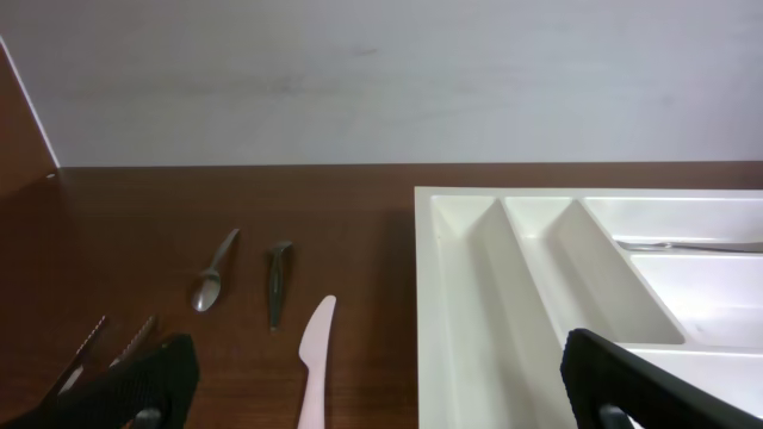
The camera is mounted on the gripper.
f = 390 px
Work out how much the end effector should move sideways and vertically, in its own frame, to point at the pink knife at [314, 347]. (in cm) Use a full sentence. The gripper should go 5.4 centimeters to the left and 15.6 centimeters down.
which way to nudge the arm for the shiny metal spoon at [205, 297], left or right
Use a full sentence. For alignment with the shiny metal spoon at [205, 297], the direction of travel is left.
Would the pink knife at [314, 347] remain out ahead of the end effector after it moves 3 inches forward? yep
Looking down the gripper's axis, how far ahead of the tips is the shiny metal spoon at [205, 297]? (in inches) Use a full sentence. The approach depth from the fingertips to the shiny metal spoon at [205, 297] is about 8.3 inches.
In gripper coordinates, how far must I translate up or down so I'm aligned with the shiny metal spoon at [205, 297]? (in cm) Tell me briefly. Move the gripper 15.0 centimeters down.
